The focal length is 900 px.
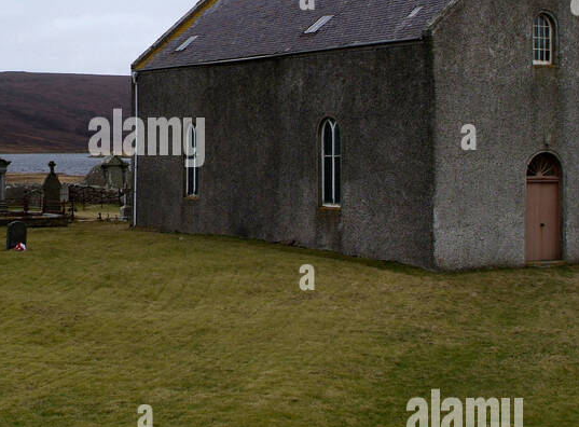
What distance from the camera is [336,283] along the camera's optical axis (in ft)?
78.4

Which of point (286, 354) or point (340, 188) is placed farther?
point (340, 188)

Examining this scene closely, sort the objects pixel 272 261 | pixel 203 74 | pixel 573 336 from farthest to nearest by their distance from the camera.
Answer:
pixel 203 74, pixel 272 261, pixel 573 336

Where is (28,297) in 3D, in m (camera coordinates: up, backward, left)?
(-2.01, -20.97, 6.22)

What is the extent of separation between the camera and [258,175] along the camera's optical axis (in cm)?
3129

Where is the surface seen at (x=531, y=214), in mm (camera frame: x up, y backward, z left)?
(5, -27699, -6902)

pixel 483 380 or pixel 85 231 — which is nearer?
pixel 483 380

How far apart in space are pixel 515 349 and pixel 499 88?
10.6 m

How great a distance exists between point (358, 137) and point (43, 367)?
14426 millimetres

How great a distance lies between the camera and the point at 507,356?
1783cm

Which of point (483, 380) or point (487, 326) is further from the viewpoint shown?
point (487, 326)

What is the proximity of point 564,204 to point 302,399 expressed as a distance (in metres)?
16.5

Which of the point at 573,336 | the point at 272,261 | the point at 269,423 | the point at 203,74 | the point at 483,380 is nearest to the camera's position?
the point at 269,423

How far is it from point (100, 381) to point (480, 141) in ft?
49.2

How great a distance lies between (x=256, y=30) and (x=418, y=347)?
18.6 meters

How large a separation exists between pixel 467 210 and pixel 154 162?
14.4m

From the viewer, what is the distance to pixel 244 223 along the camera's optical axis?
104ft

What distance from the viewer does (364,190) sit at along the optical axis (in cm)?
2738

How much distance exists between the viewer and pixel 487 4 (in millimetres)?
26452

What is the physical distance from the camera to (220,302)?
2153 centimetres

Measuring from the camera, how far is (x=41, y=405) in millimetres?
13289

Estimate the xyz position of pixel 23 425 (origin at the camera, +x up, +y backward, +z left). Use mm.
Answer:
(-2986, -12342, 3727)

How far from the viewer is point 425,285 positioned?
23.8 metres
